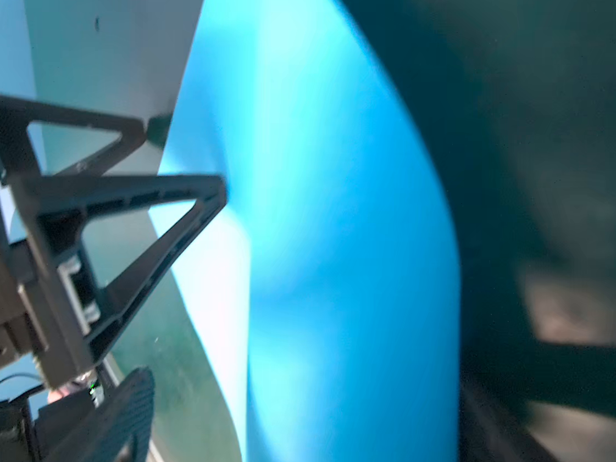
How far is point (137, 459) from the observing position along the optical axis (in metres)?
0.09

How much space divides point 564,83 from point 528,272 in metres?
0.04

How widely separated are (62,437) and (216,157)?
0.37m

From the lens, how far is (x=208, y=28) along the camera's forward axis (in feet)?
0.49

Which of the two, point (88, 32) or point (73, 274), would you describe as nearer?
point (73, 274)

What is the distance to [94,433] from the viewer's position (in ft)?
0.25

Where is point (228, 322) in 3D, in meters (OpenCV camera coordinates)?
(-0.040, 0.041, 0.190)

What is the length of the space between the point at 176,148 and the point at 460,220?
157 millimetres

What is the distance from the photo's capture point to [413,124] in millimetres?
93

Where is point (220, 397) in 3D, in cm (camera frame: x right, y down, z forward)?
(-5.0, 8.5, 21.7)

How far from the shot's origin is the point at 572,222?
0.07 metres

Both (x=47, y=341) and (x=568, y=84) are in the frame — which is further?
(x=47, y=341)

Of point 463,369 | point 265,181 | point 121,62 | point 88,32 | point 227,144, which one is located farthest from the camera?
point 88,32

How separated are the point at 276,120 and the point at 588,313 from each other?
0.309 ft

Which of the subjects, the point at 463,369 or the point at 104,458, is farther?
the point at 463,369

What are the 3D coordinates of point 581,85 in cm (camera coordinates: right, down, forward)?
(5.0, -2.5, 6.7)

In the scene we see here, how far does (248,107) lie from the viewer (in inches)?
5.46

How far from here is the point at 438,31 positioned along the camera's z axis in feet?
0.27

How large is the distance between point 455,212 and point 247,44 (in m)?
0.09

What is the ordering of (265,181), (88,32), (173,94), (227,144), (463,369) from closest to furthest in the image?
(463,369) → (265,181) → (227,144) → (173,94) → (88,32)

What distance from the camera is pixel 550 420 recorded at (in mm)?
87

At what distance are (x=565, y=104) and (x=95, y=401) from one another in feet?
1.60

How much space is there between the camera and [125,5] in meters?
0.21
